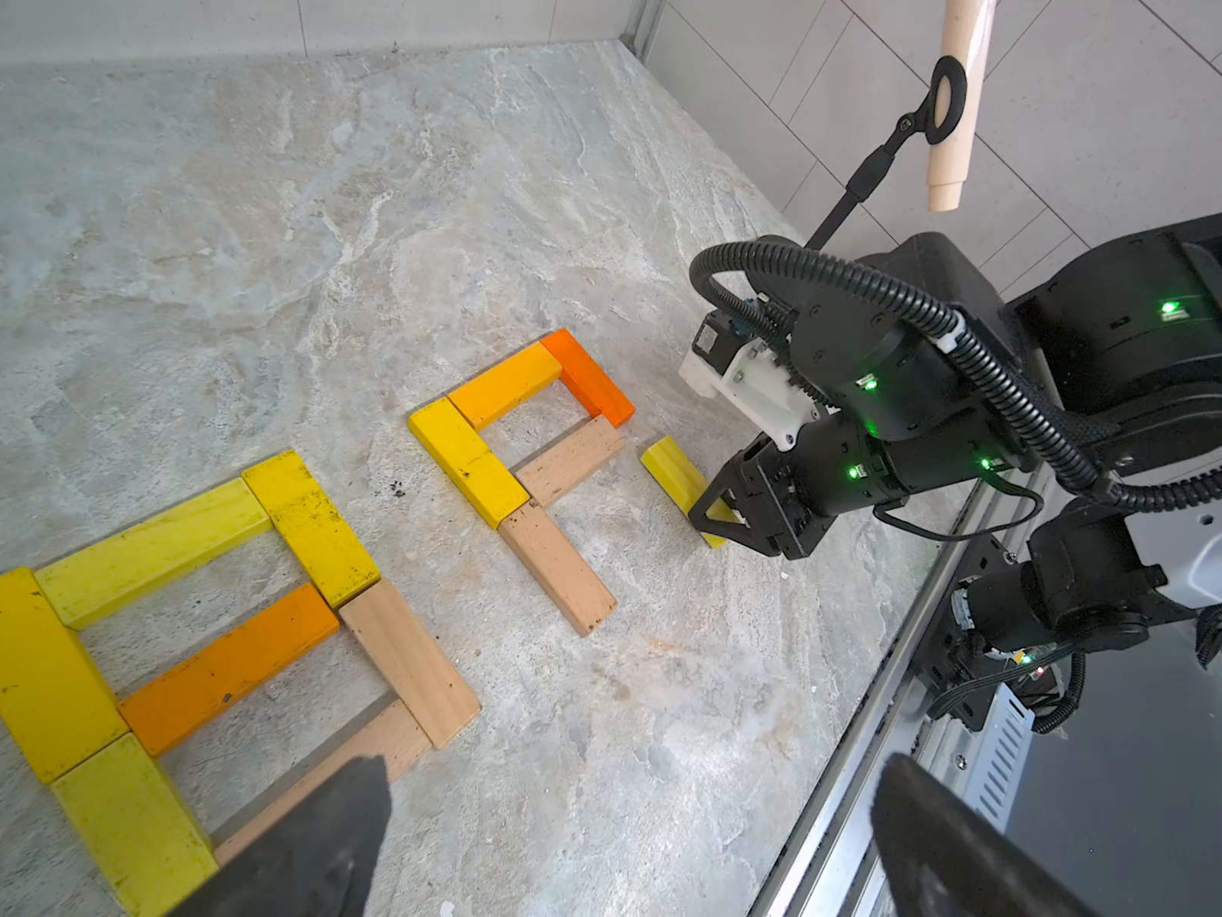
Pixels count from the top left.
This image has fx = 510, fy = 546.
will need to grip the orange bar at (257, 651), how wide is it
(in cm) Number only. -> 2.8
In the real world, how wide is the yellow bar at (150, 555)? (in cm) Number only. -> 3.2
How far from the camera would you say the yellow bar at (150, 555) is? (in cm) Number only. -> 25.3
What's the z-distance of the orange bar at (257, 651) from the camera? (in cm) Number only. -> 25.3
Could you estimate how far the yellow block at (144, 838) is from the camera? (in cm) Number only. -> 21.2
